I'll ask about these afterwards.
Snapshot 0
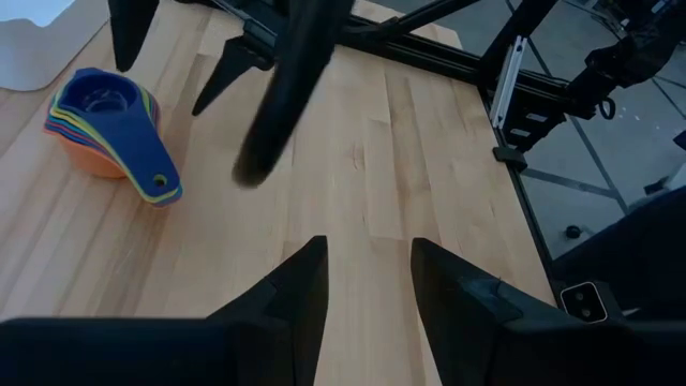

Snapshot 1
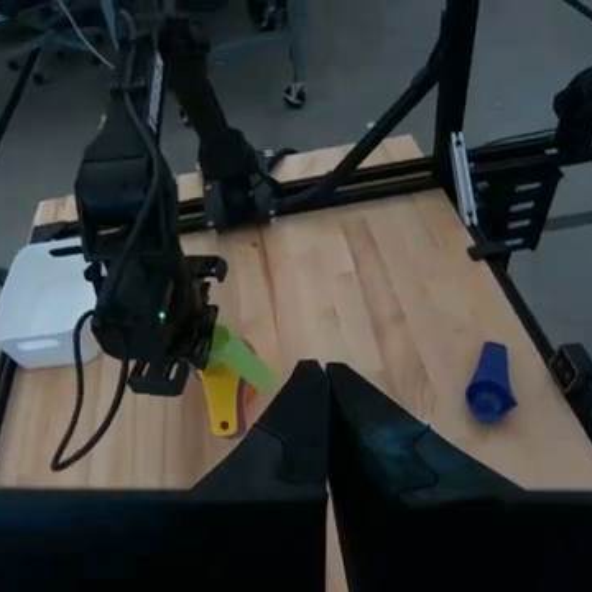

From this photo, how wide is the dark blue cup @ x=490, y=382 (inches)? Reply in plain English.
The dark blue cup @ x=490, y=382: about 2.0 inches.
